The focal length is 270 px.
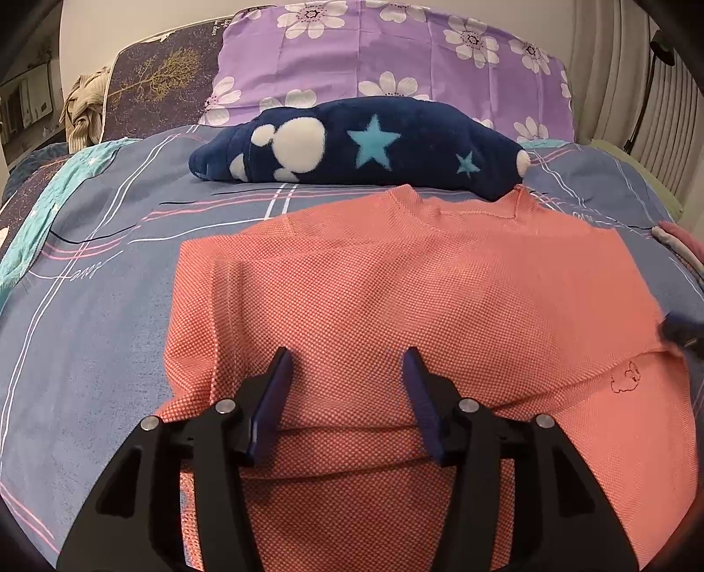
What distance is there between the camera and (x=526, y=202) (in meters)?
0.214

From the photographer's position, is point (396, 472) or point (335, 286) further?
point (335, 286)

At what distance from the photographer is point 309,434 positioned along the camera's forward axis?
91 mm

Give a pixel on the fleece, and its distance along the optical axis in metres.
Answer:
(411, 308), 0.134 metres

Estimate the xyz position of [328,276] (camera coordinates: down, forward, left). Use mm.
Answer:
(-5, 146, 11)

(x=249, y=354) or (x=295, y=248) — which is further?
(x=295, y=248)

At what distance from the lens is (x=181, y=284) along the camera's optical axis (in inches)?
5.13

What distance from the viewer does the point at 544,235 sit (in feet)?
0.634

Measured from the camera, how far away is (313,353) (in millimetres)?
115

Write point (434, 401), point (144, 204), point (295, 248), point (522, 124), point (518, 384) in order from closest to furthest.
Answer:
point (434, 401) → point (518, 384) → point (295, 248) → point (144, 204) → point (522, 124)

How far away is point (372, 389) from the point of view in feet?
0.342

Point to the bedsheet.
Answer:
[88, 317]

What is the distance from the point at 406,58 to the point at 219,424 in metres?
1.006

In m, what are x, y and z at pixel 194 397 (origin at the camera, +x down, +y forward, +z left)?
(0.045, 0.090, 0.062)

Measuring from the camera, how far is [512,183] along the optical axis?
0.703 feet

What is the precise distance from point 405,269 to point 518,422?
0.103m

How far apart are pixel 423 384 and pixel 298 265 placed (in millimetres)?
96

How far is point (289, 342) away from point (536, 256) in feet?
0.607

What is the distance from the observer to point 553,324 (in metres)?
0.128
